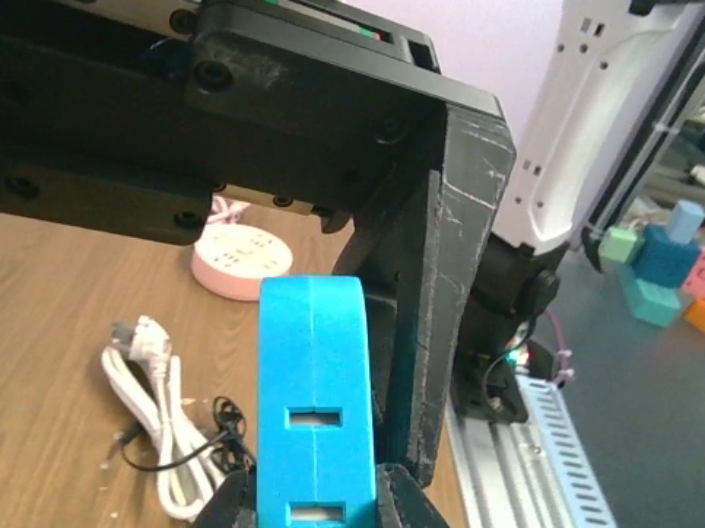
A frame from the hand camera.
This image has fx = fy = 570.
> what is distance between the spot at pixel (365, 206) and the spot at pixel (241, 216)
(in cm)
56.0
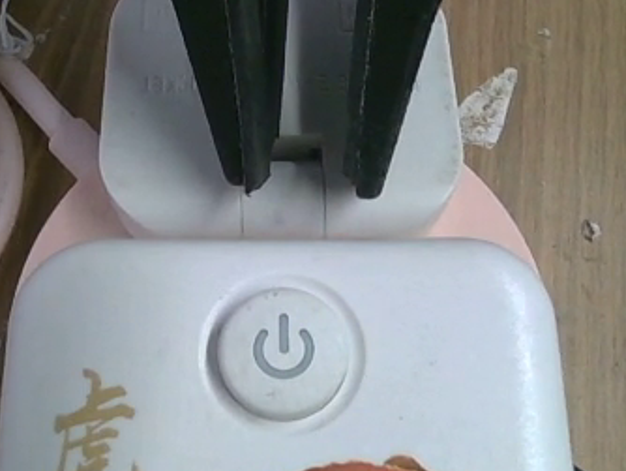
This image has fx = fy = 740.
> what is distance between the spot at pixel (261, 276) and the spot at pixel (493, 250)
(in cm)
2.4
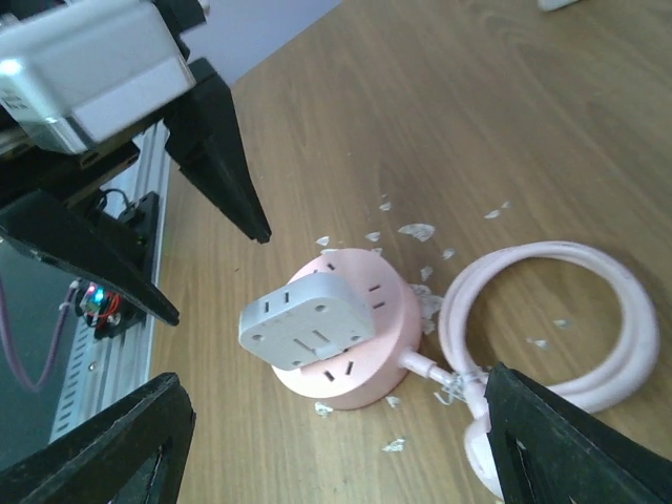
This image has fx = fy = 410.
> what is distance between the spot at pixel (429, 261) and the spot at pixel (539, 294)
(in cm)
7.2
